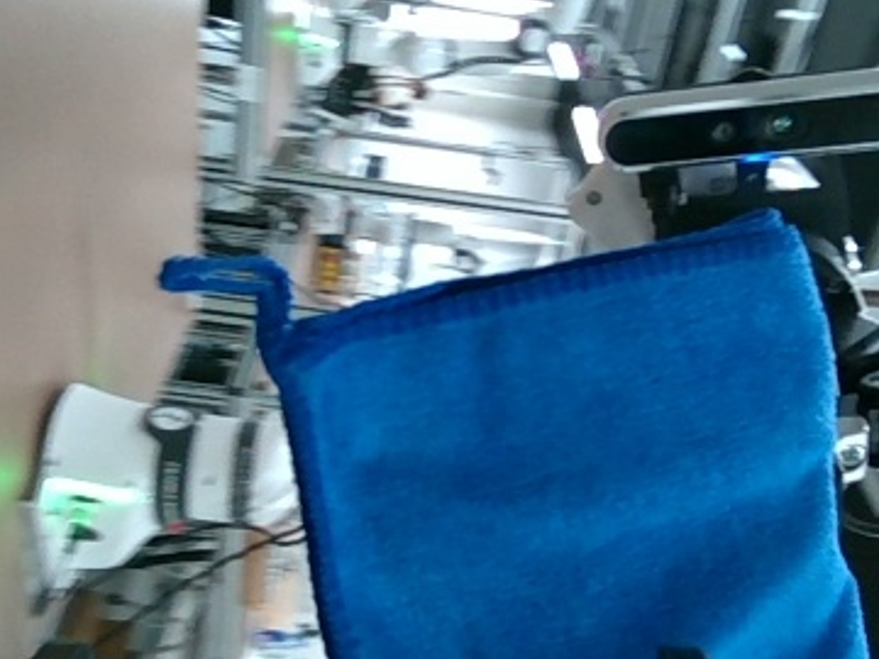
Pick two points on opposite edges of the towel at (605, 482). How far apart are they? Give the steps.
Actual size ~ 12.9 cm
Edges: (313, 589), (836, 398)
Apparent size = sqrt((836 - 313)**2 + (589 - 398)**2) = 557 px
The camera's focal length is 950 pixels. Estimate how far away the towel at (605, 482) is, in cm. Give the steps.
Depth = focal length * actual size / apparent size = 950 * 12.9 / 557 = 22.0 cm
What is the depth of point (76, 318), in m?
1.004
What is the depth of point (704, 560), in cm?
21.4
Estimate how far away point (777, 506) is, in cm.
22.0
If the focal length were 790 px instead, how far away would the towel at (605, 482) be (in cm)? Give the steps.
Depth = focal length * actual size / apparent size = 790 * 12.9 / 557 = 18.3 cm
